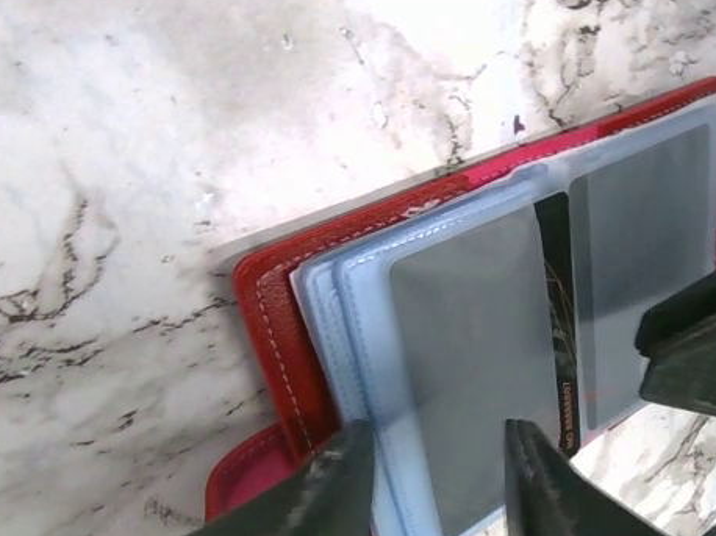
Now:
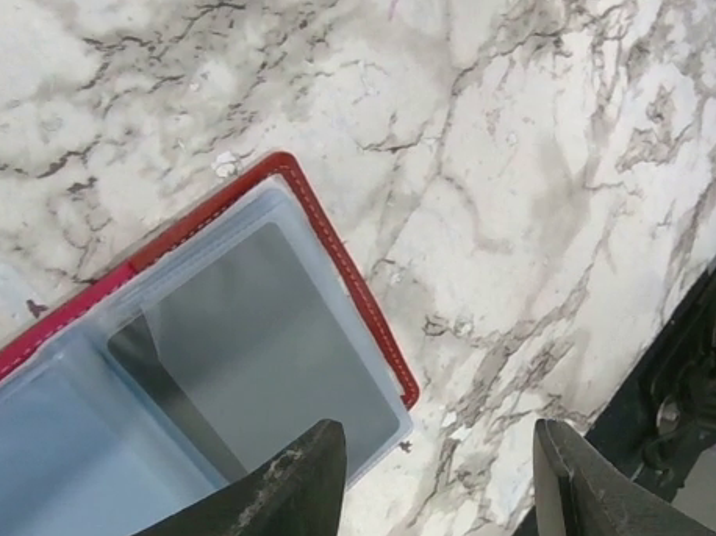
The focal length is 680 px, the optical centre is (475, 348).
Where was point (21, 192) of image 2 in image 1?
[553, 15]
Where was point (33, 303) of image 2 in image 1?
[518, 120]
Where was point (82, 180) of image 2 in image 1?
[591, 25]
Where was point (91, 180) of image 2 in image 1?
[596, 28]
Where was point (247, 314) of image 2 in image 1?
[663, 204]
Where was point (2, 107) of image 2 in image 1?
out of view
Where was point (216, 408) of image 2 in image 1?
[604, 282]
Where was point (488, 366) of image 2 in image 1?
out of view
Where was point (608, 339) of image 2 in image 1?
out of view
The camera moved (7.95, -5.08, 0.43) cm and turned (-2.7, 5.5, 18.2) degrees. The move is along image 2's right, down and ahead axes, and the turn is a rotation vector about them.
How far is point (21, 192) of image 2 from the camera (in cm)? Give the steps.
In image 1: (553, 15)
Lens distortion: small
With the camera's turn undone = (553, 15) rotated by (2.7, -5.5, -18.2) degrees = (374, -23)
Parallax in x = 374 - 21 = 353 px
Pixels from centre = 374 - 475 = -101 px
Depth = (focal length * move right - pixels from centre * move ahead) / parallax = (680 * 7.95 - (-101) * 0.43) / 353 = (5406 - (-43.43)) / 353 = 5449.43 / 353 = 15.4 cm
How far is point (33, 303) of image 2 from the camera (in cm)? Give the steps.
In image 1: (518, 120)
Lens distortion: small
With the camera's turn undone = (518, 120) rotated by (2.7, -5.5, -18.2) degrees = (374, 92)
Parallax in x = 374 - 33 = 341 px
Pixels from centre = 374 - 475 = -101 px
Depth = (focal length * move right - pixels from centre * move ahead) / parallax = (680 * 7.95 - (-101) * 0.43) / 341 = (5406 - (-43.43)) / 341 = 5449.43 / 341 = 16.0 cm
